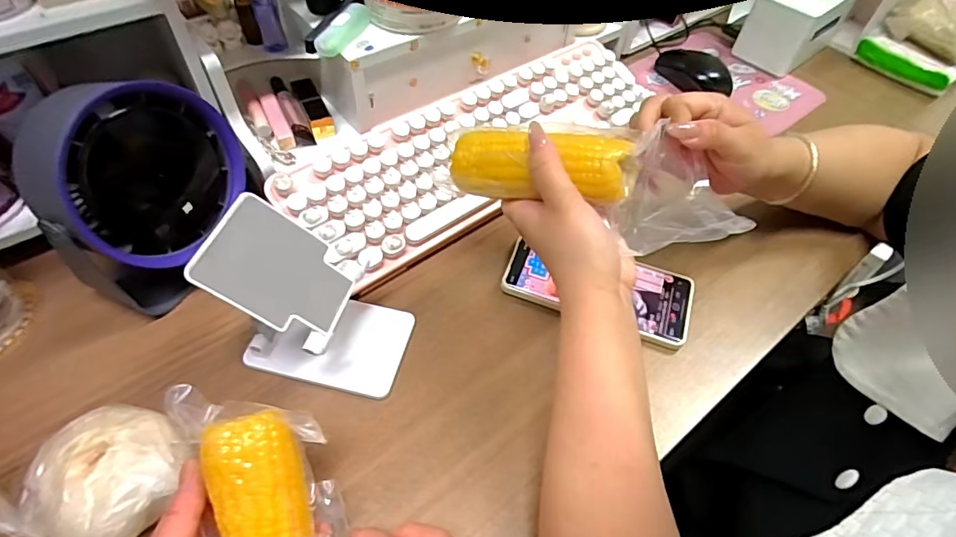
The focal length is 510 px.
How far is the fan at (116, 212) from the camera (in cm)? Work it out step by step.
Edges: (147, 79), (147, 316)
True span ≈ 19.4 cm
Span in the image = 316 - 79 = 237 px
Depth = focal length · true span / span in the image = 510 · 19.4 / 237 = 41.7 cm
